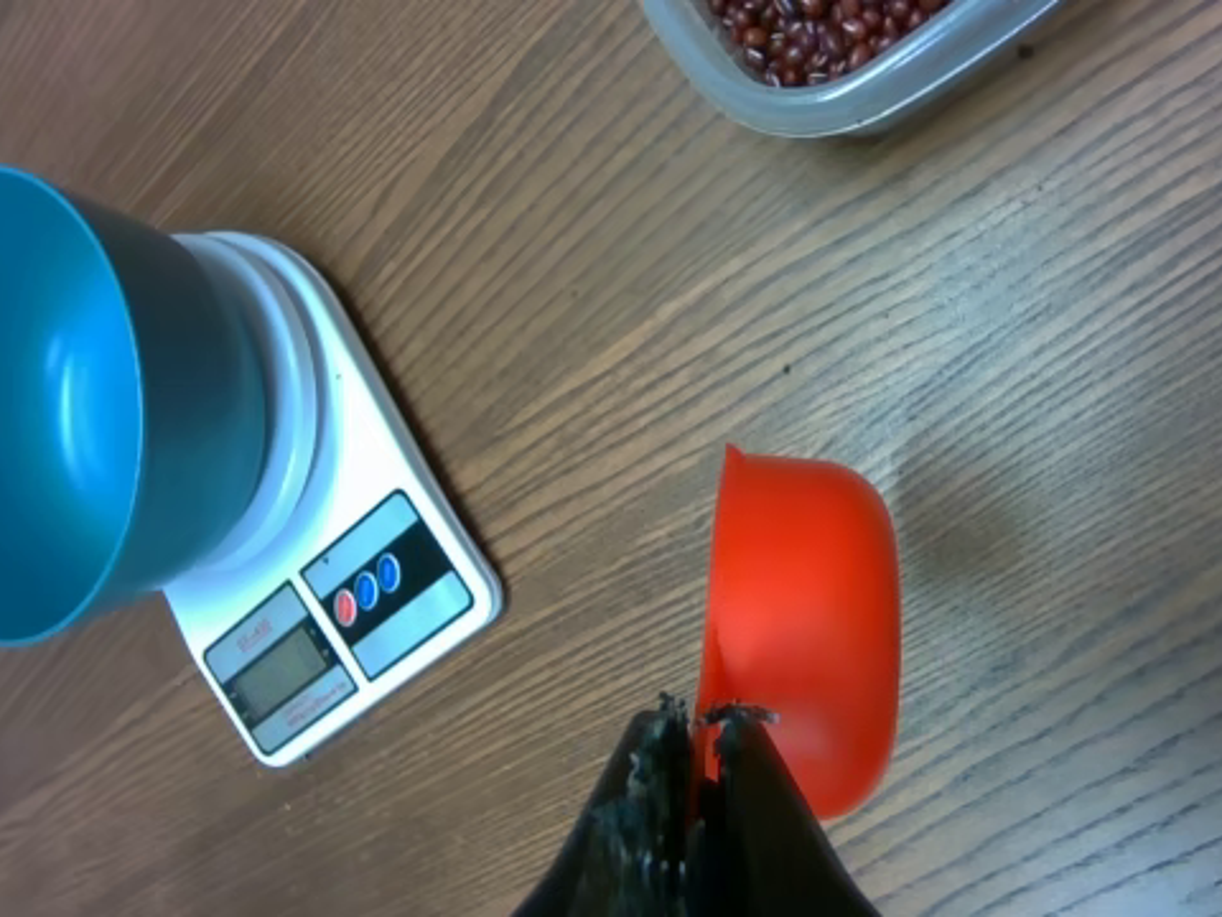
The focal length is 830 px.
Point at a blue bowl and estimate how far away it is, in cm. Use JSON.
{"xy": [90, 396], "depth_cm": 36.1}
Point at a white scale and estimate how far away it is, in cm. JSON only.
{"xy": [344, 587], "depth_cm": 33.9}
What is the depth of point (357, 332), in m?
0.359
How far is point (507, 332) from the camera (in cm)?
33.0
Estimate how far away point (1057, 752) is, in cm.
25.8
